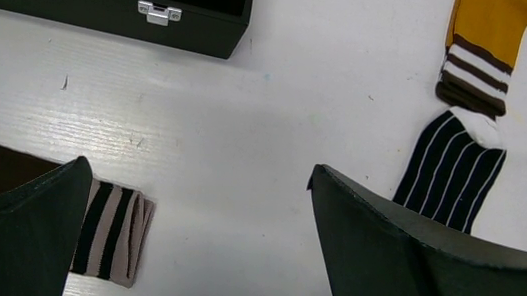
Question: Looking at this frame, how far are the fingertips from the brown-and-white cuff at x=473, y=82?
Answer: 14.0 in

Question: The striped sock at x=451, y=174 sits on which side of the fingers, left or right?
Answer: right

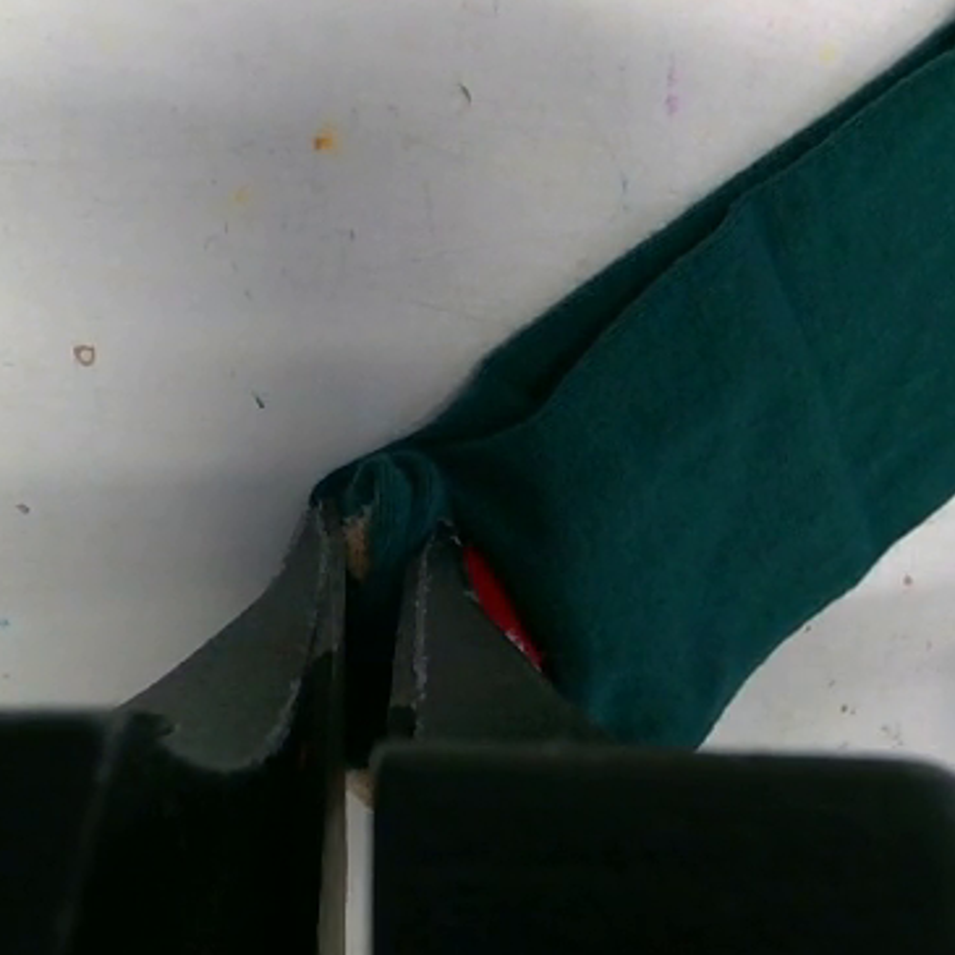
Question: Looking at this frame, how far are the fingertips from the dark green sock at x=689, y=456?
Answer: 2.2 in

